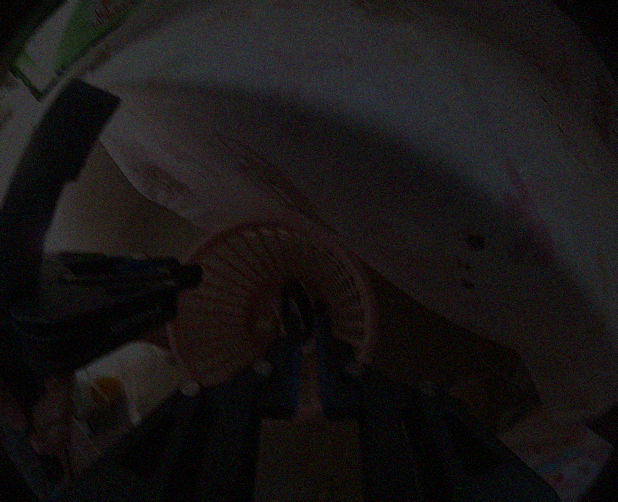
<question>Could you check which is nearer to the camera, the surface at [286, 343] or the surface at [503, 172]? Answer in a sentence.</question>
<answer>The surface at [503, 172] is the nearer one.</answer>
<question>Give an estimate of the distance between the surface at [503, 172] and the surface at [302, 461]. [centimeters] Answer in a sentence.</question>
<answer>It comes to 58.4 cm.</answer>
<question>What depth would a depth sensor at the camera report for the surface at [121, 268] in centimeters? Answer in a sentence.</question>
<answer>It's roughly 12.5 cm from the lens.</answer>
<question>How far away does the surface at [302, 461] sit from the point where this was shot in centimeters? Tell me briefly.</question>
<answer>Close to 38.4 cm.</answer>
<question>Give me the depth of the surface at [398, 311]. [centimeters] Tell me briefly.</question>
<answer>Depth: 43.6 cm.</answer>
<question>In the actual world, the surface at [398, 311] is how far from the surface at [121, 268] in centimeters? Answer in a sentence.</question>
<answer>It's about 44.5 cm.</answer>
